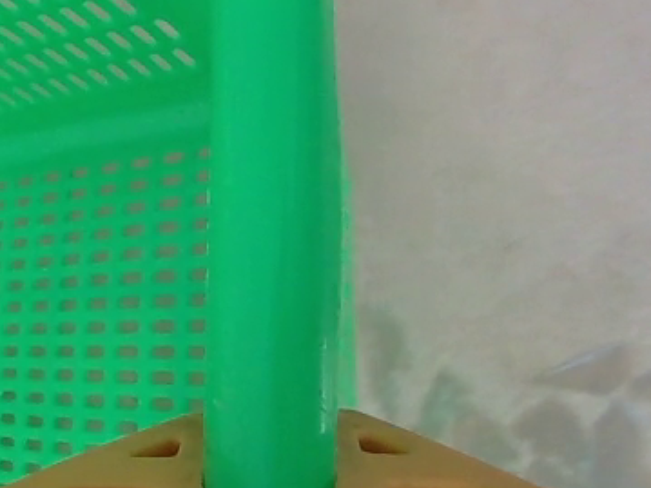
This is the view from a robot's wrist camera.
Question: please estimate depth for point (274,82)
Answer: Around 7.5 cm.

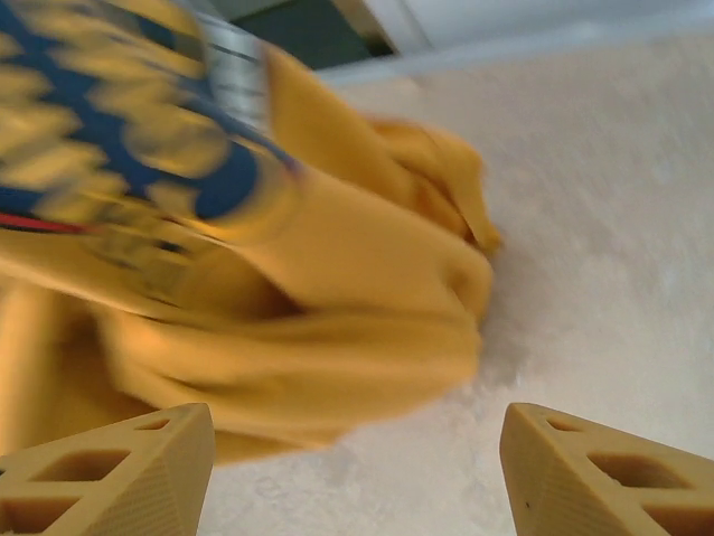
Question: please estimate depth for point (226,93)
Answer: Around 14.6 cm.

